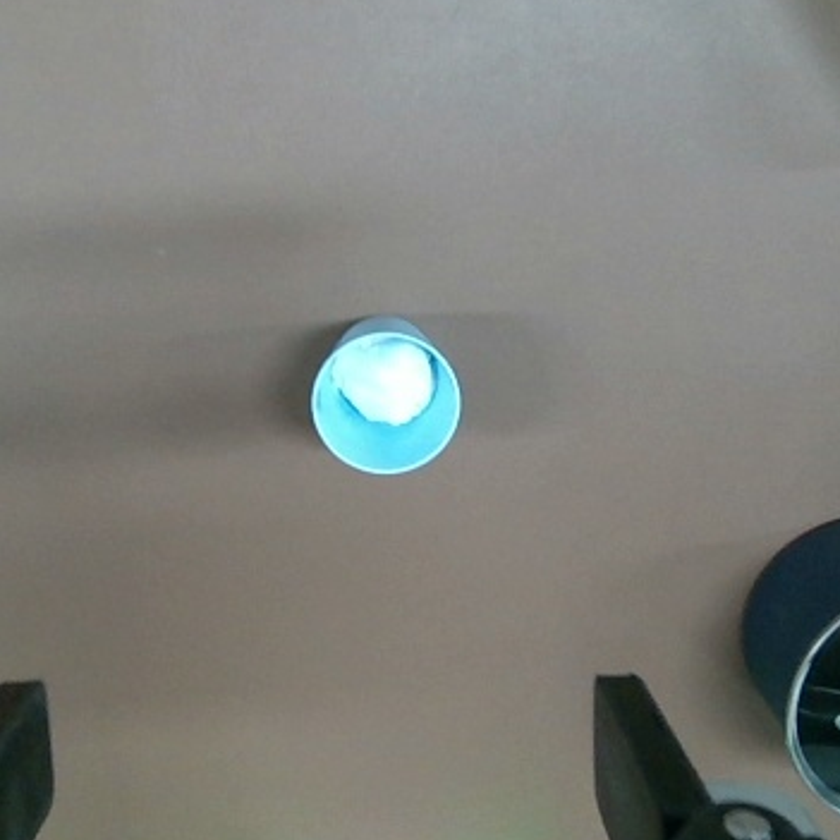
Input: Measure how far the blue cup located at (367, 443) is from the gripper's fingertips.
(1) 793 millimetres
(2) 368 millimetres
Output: 2
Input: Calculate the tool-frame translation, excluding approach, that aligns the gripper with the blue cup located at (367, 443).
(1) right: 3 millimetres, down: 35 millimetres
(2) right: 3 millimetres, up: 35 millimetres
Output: 1
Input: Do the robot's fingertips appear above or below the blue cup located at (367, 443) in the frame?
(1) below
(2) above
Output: 1
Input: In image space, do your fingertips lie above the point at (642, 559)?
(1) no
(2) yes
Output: 1
